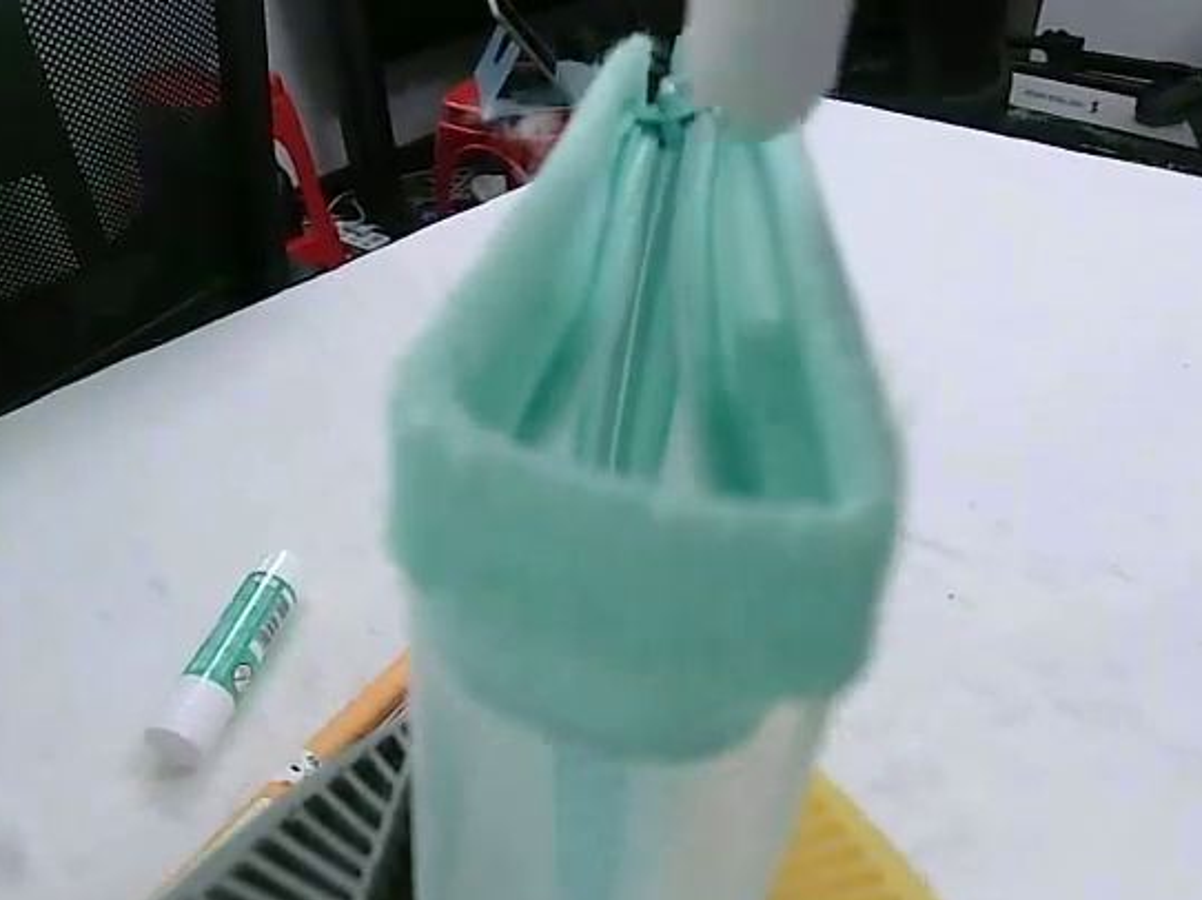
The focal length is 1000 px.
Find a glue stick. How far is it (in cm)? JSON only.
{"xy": [231, 652], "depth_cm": 32.2}
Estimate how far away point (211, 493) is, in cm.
41.2
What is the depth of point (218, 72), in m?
0.59
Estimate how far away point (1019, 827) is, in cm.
26.7
